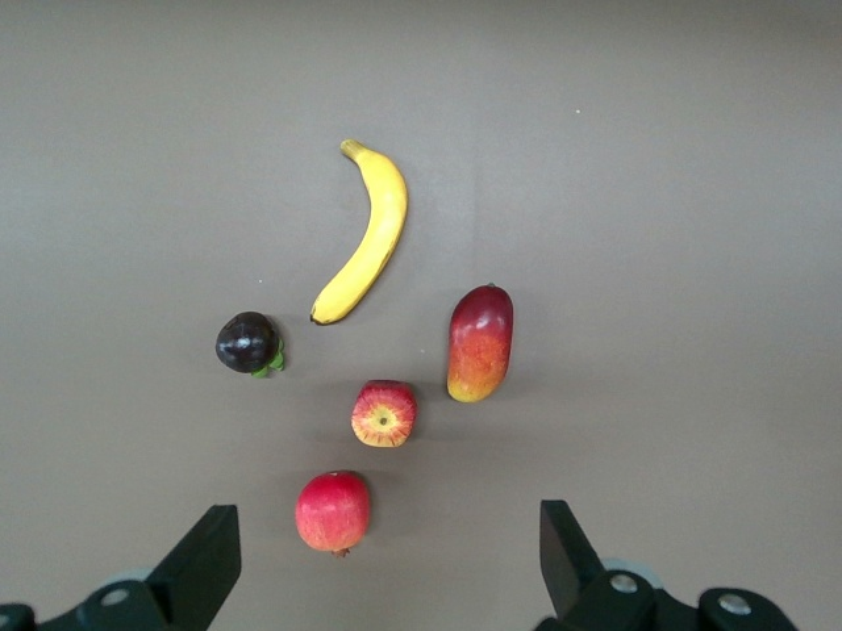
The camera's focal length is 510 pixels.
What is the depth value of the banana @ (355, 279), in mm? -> The banana @ (355, 279) sits about 511 mm away.
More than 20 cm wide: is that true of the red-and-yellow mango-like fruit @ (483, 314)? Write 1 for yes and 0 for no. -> 0
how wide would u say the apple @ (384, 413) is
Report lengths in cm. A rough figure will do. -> Around 6 cm, I'd say.
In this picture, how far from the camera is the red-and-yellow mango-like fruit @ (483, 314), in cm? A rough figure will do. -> Approximately 49 cm.
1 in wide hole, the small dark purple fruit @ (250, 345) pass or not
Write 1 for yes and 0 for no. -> 0
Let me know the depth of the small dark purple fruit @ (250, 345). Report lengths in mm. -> About 500 mm from the camera.
